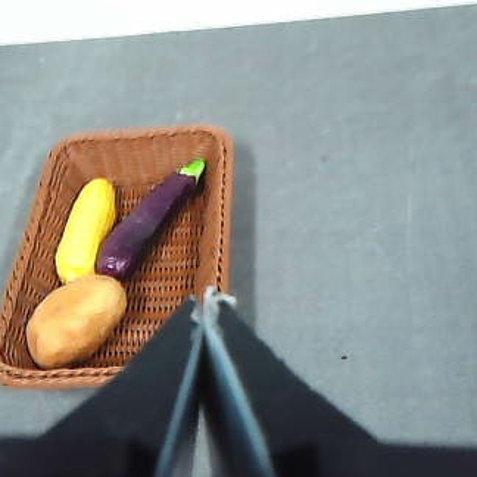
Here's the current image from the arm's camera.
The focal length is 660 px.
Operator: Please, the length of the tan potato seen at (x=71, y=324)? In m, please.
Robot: 0.086m.
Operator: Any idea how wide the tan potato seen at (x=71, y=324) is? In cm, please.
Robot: 6.0cm.
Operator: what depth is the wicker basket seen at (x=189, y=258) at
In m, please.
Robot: 0.639m.
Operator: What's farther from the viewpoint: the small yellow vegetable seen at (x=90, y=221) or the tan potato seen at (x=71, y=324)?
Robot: The small yellow vegetable.
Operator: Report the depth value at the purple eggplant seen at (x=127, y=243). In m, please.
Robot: 0.600m.
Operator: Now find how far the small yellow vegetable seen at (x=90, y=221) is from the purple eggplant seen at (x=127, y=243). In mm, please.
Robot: 50mm.
